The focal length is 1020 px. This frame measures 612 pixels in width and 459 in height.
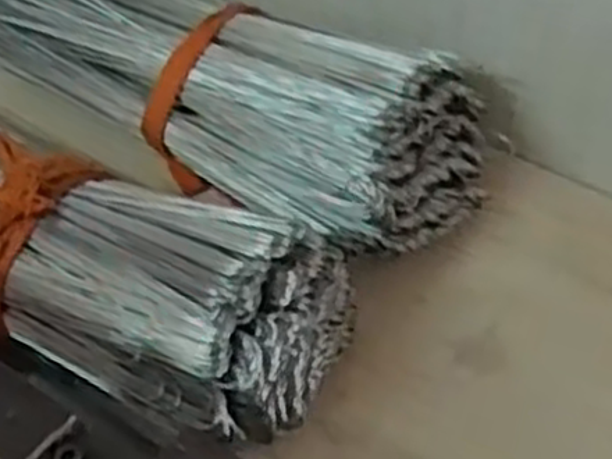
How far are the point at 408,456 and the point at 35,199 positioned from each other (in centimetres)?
24.6

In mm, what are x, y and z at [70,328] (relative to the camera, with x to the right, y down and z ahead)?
(-126, 53, 546)

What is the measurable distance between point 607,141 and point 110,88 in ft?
1.060

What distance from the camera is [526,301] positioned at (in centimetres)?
59.8

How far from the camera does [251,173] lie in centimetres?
63.6

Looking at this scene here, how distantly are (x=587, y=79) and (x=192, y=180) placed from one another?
263mm

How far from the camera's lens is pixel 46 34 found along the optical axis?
2.287 ft

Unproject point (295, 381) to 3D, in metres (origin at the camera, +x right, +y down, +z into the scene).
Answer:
(-0.005, 0.077, 0.514)

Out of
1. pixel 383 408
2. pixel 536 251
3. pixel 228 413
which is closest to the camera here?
pixel 228 413

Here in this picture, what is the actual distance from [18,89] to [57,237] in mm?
296

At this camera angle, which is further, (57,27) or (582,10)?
(57,27)

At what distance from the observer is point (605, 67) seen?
0.598m

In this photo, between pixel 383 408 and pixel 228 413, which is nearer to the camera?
pixel 228 413

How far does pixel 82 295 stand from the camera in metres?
0.534

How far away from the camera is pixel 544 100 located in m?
0.644

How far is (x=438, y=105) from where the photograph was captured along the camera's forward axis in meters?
0.612

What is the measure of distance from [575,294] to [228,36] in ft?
0.885

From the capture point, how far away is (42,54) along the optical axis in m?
0.699

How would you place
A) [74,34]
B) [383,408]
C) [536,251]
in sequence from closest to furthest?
[383,408] < [536,251] < [74,34]

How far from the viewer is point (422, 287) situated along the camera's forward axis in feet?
1.995

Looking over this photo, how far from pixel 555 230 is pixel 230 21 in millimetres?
248

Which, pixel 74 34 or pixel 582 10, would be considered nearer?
pixel 582 10

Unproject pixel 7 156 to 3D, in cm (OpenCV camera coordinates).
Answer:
(-17.6, -4.3, 60.1)
